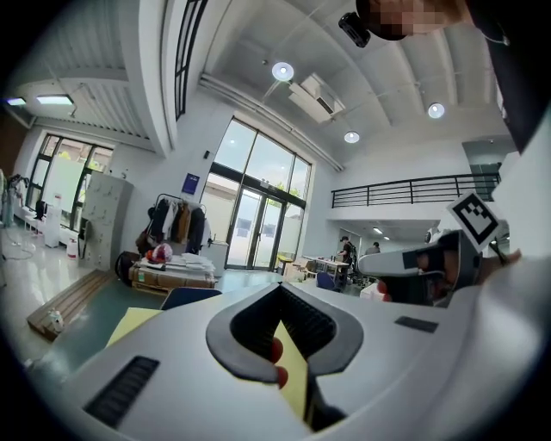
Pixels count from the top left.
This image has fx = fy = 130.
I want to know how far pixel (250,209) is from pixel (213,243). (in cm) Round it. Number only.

148

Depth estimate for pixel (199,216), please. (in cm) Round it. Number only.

242

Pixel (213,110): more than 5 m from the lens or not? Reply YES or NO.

NO.

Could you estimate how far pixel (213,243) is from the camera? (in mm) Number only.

2688

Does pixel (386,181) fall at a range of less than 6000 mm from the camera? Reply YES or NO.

YES.

